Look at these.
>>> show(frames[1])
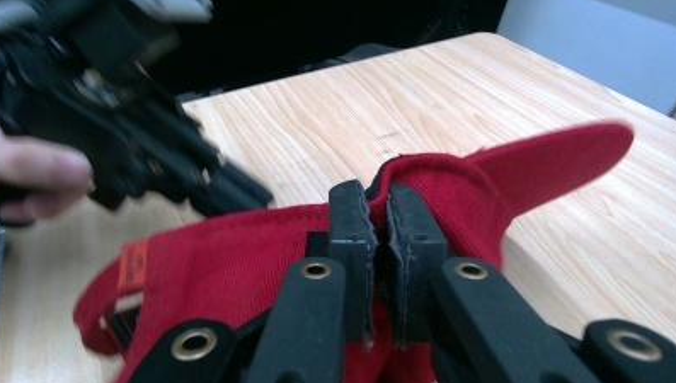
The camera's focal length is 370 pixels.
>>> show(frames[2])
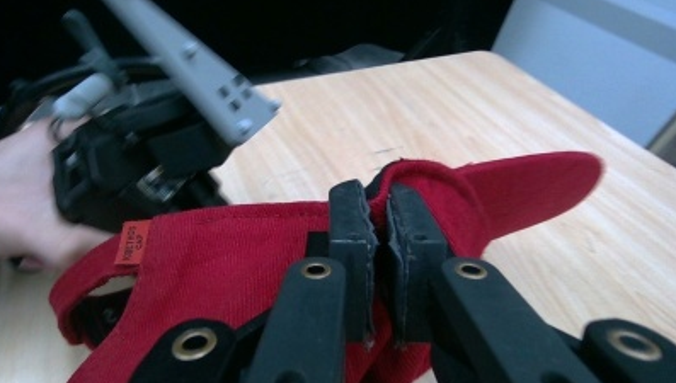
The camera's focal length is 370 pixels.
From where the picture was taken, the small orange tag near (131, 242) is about 11.8 cm away.
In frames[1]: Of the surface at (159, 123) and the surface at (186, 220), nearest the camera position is the surface at (159, 123).
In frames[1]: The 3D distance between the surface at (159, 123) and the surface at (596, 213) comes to 31.7 cm.
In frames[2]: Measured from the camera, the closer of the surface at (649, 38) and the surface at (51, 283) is the surface at (51, 283).
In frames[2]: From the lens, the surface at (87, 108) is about 16.3 cm away.
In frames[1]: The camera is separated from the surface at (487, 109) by 39.0 cm.
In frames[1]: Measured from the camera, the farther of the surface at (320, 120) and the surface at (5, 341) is the surface at (320, 120).
